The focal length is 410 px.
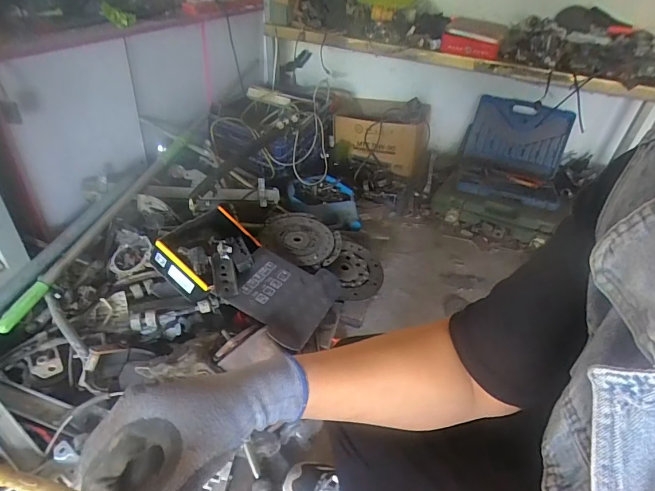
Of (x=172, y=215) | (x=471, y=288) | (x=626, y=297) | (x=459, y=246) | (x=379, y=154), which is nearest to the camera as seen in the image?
(x=626, y=297)

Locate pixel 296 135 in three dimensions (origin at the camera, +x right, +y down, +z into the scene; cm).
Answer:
(-10.8, -38.9, 144.0)

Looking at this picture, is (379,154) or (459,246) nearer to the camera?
(459,246)

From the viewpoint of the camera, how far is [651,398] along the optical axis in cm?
17.8

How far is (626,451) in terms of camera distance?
0.622 ft

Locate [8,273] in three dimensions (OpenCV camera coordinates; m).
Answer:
(-0.710, 0.062, 0.910)

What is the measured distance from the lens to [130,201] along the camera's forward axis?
45.40 inches

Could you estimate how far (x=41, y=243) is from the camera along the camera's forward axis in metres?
1.007

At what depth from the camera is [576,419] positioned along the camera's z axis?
232mm

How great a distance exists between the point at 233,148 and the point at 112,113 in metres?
0.399

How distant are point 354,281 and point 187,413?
34.60 inches

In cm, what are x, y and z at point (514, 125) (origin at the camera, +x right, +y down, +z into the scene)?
(74.3, -47.6, 162.5)

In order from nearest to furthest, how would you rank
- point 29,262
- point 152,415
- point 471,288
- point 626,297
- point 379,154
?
point 626,297 → point 152,415 → point 29,262 → point 471,288 → point 379,154

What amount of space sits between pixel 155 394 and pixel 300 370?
3.97 inches

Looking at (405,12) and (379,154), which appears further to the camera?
(379,154)

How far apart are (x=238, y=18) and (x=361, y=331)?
43.37 inches

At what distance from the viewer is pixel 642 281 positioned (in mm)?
193

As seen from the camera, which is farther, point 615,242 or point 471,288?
point 471,288

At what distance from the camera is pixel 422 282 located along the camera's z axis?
1246mm

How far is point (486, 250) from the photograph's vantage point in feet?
4.590

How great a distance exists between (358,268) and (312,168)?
0.648m

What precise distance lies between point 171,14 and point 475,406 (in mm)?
1406

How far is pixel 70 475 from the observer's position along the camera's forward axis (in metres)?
0.676
